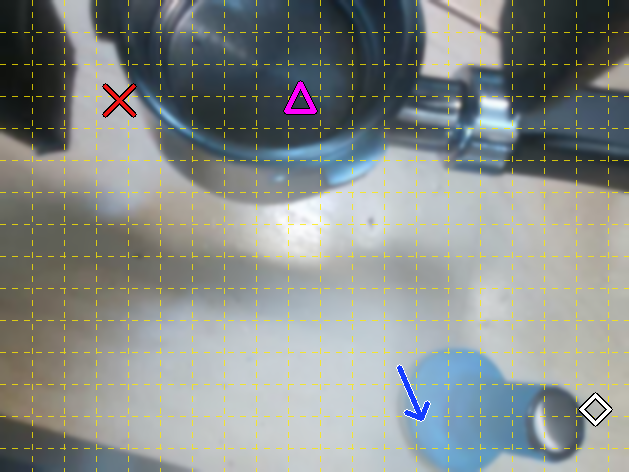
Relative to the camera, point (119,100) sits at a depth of 24.7 cm.
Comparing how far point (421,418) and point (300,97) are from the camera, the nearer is point (300,97).
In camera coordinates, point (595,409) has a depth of 28.6 cm.
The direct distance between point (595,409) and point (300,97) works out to 24.2 cm.
